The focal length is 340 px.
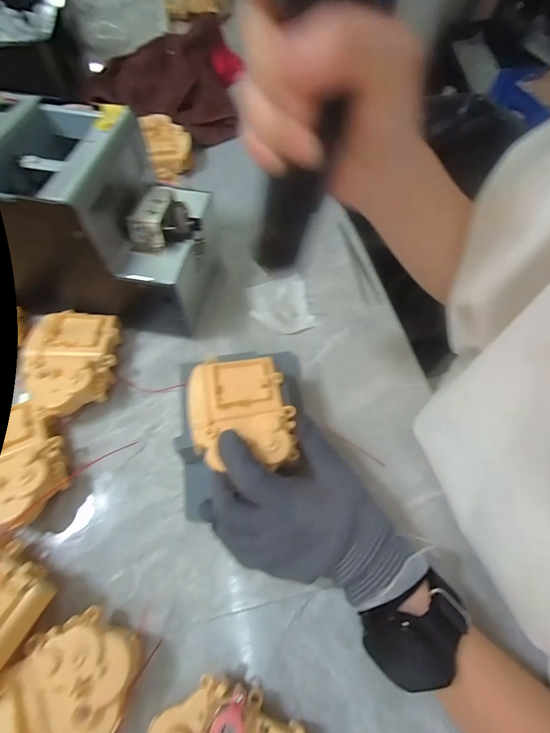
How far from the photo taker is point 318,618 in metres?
0.242

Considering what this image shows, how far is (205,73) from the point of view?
1.718ft

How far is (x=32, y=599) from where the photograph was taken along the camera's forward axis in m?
0.206

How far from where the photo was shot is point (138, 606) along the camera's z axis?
24.2 cm

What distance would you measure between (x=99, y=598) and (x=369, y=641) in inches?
7.28

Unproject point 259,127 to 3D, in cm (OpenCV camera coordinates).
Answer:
(-0.7, -11.1, 16.0)

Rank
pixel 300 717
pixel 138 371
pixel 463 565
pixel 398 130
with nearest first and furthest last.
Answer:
pixel 398 130, pixel 300 717, pixel 463 565, pixel 138 371

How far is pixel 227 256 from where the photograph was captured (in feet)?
1.344

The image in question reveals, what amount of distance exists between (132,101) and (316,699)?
71.4 cm

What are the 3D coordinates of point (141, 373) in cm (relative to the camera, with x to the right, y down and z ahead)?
(-12.8, 0.7, 33.1)

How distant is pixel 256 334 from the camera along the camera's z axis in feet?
1.167

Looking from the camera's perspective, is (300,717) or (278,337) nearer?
(300,717)

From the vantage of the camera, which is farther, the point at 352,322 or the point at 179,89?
the point at 179,89

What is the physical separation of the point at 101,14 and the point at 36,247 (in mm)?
792

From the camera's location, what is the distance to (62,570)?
25.0cm

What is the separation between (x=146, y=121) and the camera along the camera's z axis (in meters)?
0.478

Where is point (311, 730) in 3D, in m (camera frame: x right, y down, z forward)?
(0.022, 0.223, 0.210)

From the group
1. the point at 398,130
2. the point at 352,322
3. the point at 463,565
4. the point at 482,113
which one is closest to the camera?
the point at 398,130

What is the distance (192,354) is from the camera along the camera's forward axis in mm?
342

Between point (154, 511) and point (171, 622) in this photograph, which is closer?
point (171, 622)

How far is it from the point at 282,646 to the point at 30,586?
16.6 centimetres

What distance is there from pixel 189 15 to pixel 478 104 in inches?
26.07

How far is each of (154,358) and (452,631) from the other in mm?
305
